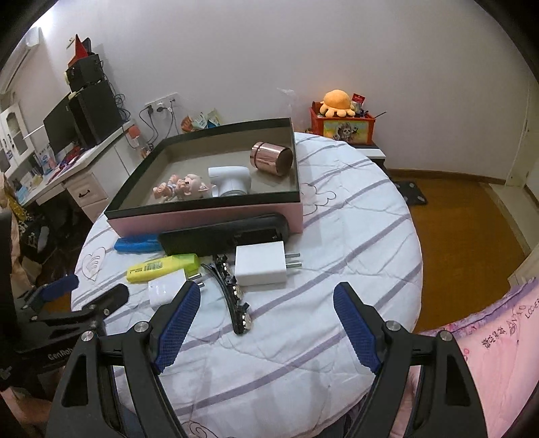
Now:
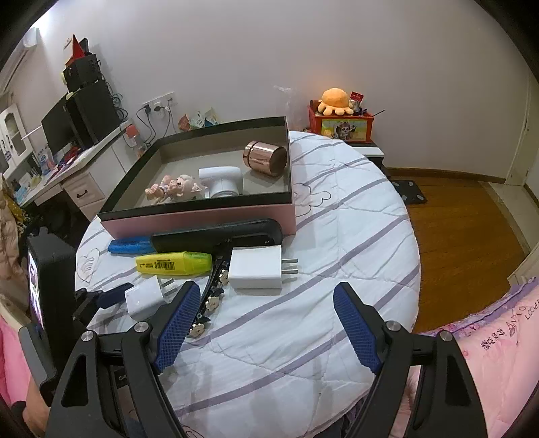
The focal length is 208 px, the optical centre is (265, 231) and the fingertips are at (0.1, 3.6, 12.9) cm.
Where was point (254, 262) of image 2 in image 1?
[260, 259]
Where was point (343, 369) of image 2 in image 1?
[351, 362]
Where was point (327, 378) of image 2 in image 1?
[336, 371]
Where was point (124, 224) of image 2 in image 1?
[131, 223]
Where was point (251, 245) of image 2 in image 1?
[256, 242]
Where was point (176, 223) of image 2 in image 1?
[184, 221]
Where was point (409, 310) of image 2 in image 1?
[412, 306]
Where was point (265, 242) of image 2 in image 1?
[273, 237]
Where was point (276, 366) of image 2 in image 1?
[286, 359]
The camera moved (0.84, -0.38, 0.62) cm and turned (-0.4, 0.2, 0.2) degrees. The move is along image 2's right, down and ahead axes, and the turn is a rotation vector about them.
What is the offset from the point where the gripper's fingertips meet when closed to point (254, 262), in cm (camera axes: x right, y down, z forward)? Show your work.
In image 1: (260, 259)
Lens distortion: small
Without the rotation = (260, 259) rotated by (0.4, -0.2, -0.2) degrees = (259, 258)
Parallax in x = 259 − 254 = 5 px, too small to triangulate
Depth ≈ 19.3 cm
Right of the camera = (x − centre x) × depth / focal length = (254 − 265) × 19.3 / 208 = -1.0 cm
Down from the camera = (y − centre y) × depth / focal length = (262 − 231) × 19.3 / 208 = 2.9 cm
Offset = (right, down, depth) − fingertips = (-1.0, 2.9, 19.3) − (0.1, 3.6, 12.9) = (-1.1, -0.7, 6.4) cm
Is that point where the fingertips would close? no
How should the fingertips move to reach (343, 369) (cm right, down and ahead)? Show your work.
In image 1: (351, 362)
Lens distortion: too large to triangulate
Depth ≈ 13.2 cm
Right of the camera ≈ 6.3 cm
Down from the camera ≈ 11.2 cm
Offset = (right, down, depth) − fingertips = (6.3, 11.2, 13.2) − (0.1, 3.6, 12.9) = (6.2, 7.6, 0.3) cm
Is that point where the fingertips would close? no
